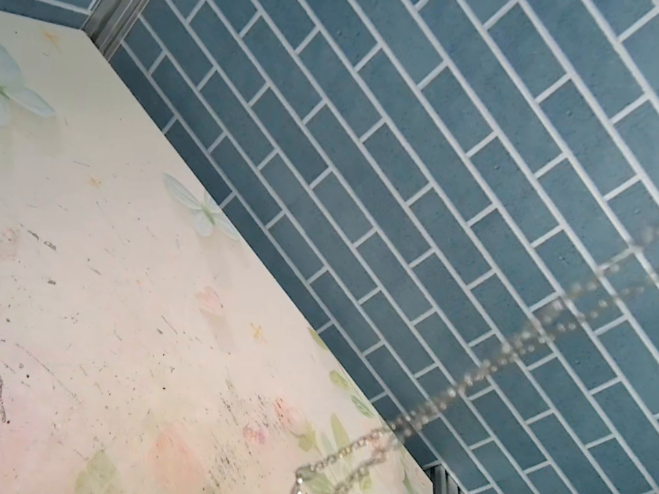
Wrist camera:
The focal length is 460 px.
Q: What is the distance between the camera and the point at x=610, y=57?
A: 529 millimetres
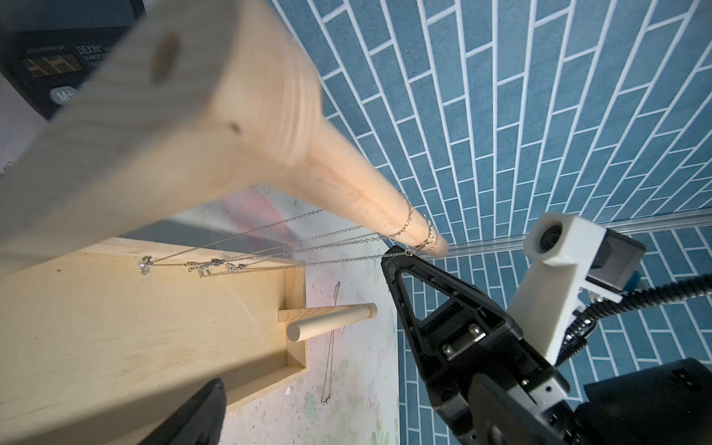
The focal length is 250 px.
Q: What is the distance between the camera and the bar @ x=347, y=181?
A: 65 millimetres
